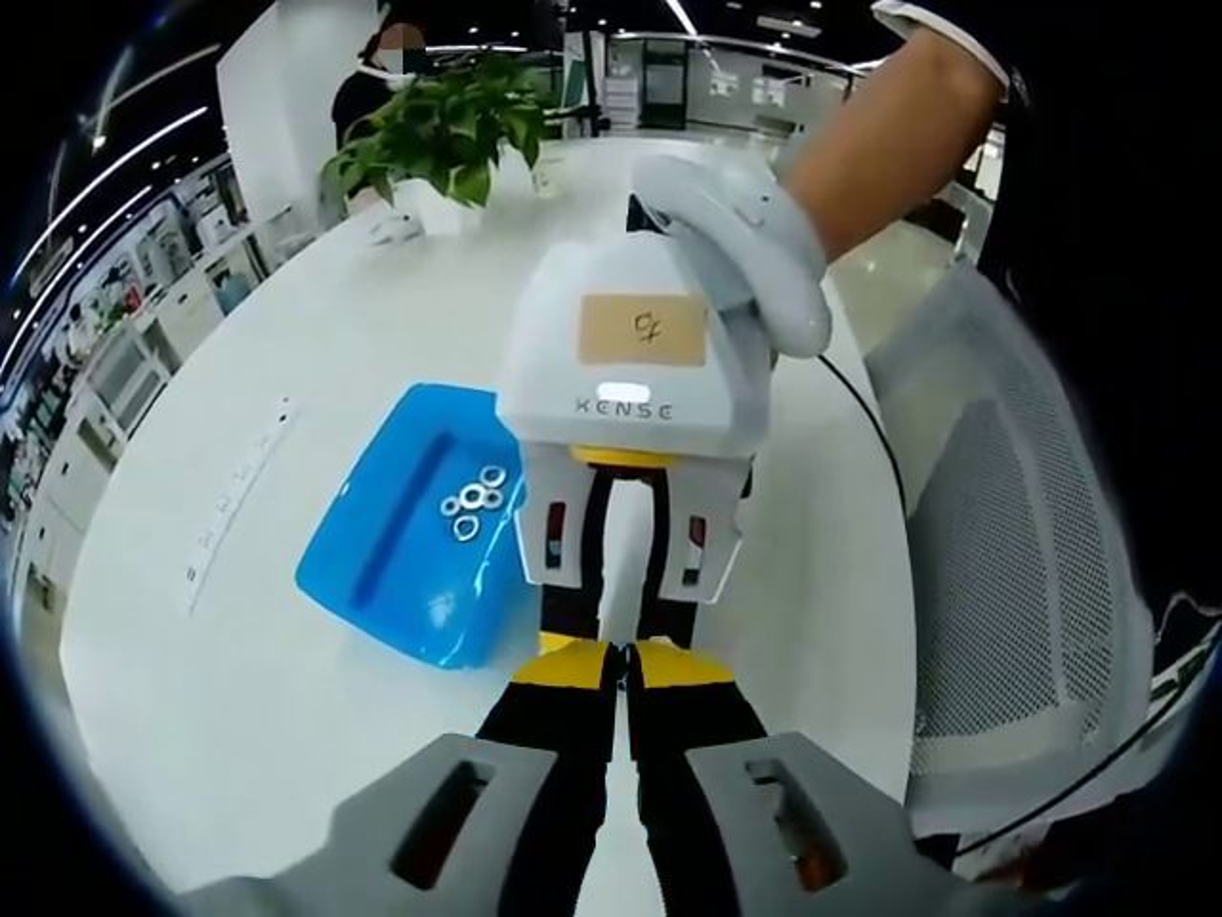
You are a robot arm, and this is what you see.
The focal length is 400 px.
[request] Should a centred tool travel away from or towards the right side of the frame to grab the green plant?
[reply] away from
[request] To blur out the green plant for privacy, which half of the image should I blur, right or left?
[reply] left
